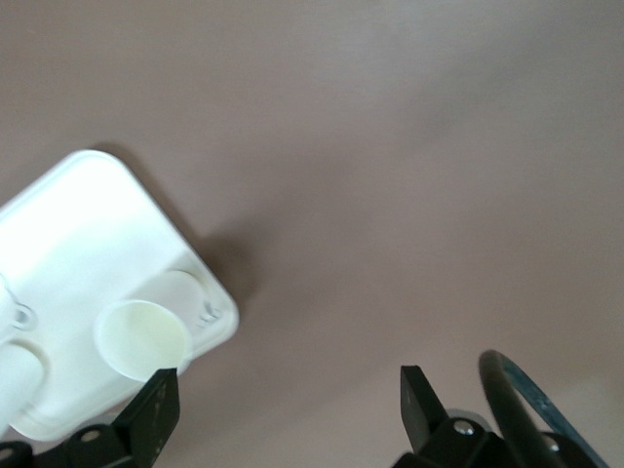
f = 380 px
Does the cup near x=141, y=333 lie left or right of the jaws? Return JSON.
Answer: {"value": "left"}
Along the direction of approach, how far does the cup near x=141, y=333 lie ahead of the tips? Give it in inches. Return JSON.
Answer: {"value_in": 5.6}
